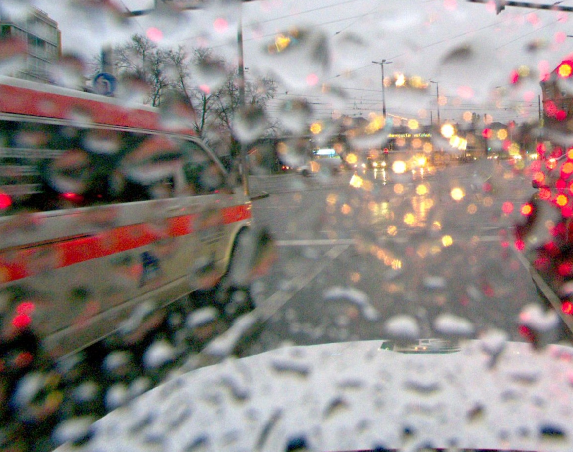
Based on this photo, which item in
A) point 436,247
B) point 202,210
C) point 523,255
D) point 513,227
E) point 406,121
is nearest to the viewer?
point 202,210

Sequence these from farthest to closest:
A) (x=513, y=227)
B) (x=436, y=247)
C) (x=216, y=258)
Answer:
(x=513, y=227)
(x=436, y=247)
(x=216, y=258)

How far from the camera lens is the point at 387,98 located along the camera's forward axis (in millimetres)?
57715

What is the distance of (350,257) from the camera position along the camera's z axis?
25.2 feet

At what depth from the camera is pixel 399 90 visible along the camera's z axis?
2244 inches

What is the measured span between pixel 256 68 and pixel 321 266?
803cm

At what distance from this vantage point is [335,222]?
469 inches

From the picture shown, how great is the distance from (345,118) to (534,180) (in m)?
53.5

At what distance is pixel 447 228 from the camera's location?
10133mm

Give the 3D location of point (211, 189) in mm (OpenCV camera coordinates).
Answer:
(-709, -385, 5295)

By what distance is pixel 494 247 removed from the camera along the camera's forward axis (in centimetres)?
769

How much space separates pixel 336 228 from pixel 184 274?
6.37m

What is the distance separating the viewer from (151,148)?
15.2ft

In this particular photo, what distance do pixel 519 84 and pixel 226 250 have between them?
1036 cm

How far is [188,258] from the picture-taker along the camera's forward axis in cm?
501

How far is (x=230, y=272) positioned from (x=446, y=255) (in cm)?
328

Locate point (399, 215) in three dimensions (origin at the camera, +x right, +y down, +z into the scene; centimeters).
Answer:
(1417, -109, 5900)

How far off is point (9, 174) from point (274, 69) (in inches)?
432

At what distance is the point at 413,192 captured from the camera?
5858 centimetres

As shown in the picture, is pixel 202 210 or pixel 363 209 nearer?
pixel 202 210

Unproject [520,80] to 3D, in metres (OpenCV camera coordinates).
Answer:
(6.52, -3.97, 12.01)

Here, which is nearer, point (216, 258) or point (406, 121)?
point (216, 258)
